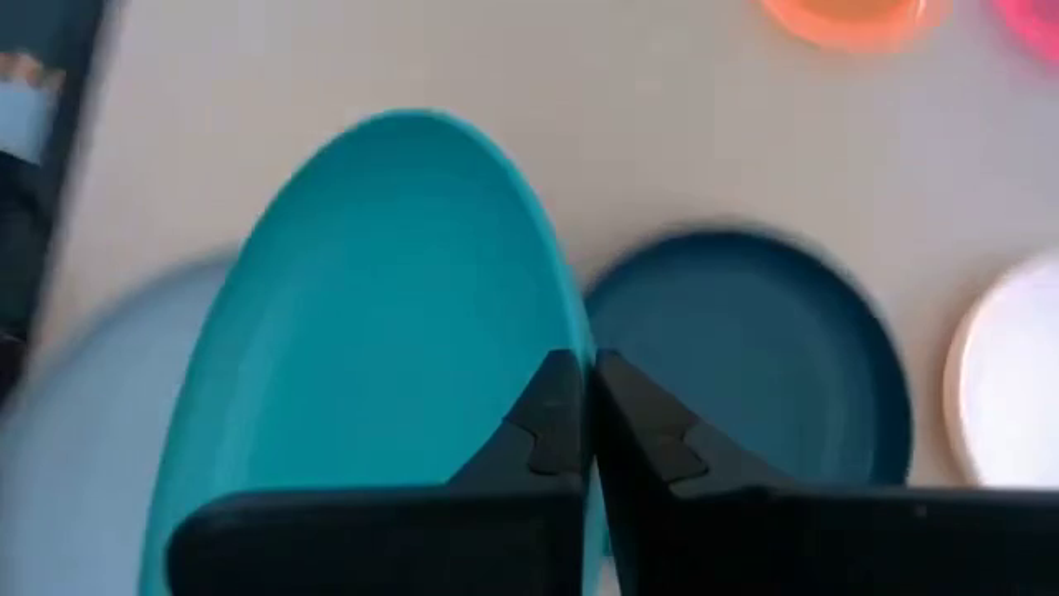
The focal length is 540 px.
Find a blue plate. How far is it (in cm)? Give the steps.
Position in the image: (722, 308)
Edges: (637, 253), (911, 445)
Apparent span = sqrt((911 - 637)**2 + (445 - 253)**2) = 335 px
Actual span ~ 18.1 cm
Distance from the camera = focal length * actual span / apparent span = 540 * 18.1 / 335 = 29.2 cm
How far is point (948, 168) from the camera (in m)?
0.342
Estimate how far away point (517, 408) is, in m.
0.080
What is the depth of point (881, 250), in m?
0.330
